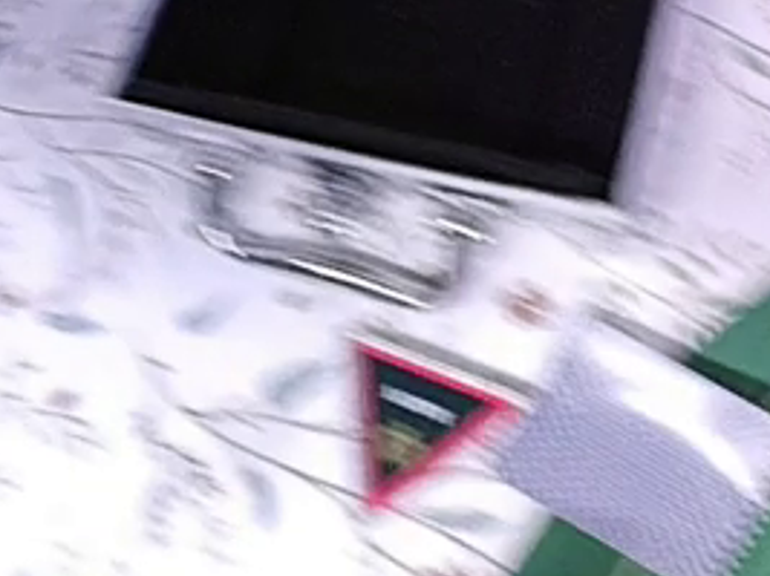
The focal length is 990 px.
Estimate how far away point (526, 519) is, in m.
0.300
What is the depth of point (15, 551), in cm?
36.0
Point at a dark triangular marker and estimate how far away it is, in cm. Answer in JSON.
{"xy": [431, 401], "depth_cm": 32.8}
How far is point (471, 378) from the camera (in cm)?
32.7
